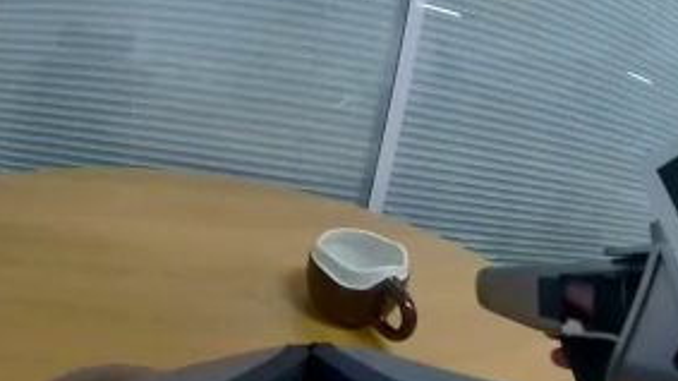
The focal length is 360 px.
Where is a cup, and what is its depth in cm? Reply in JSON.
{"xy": [358, 271], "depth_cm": 30.5}
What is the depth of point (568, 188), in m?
0.763
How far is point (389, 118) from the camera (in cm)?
69.5
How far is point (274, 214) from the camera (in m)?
0.551
